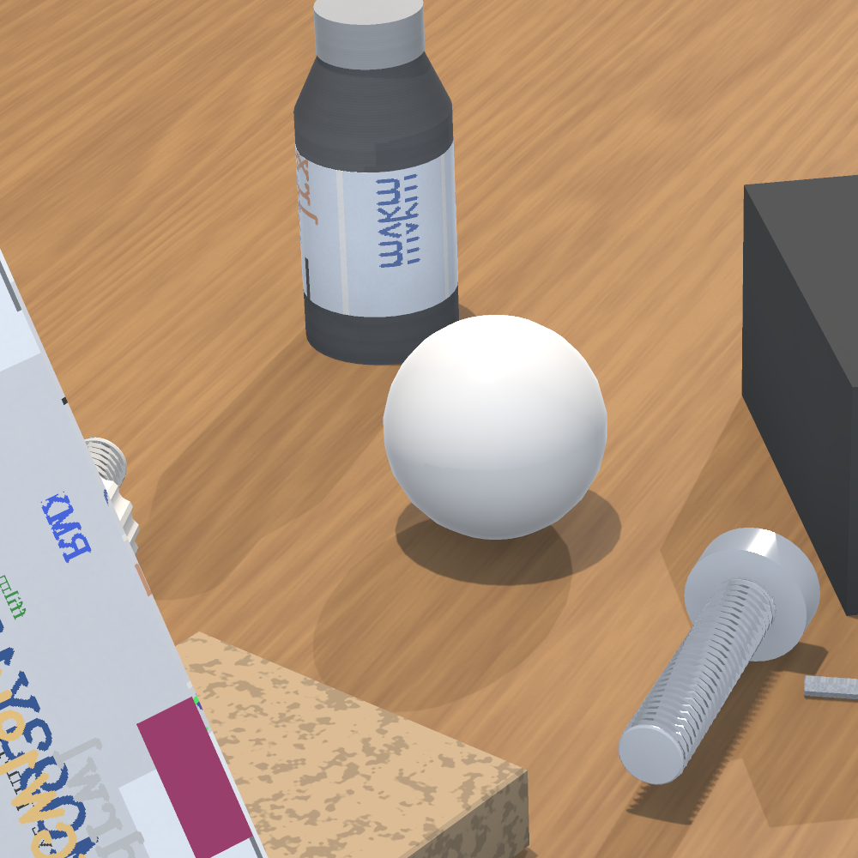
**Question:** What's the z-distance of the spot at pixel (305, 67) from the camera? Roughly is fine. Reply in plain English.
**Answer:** Maybe 118 centimetres.

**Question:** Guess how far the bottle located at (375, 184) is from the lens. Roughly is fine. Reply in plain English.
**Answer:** I'd say 96 centimetres.

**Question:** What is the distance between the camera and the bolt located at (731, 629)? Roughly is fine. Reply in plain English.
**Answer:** Looks like 81 centimetres.

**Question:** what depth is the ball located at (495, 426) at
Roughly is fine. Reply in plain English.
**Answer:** Around 86 centimetres.

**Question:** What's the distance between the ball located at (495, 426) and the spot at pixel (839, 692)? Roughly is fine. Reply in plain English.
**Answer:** Close to 11 centimetres.

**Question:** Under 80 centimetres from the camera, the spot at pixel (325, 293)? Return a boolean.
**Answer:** false

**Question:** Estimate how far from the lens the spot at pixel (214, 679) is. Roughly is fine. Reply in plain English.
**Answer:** That's 80 centimetres.

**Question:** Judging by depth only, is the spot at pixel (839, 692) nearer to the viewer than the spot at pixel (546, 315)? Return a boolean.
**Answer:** true

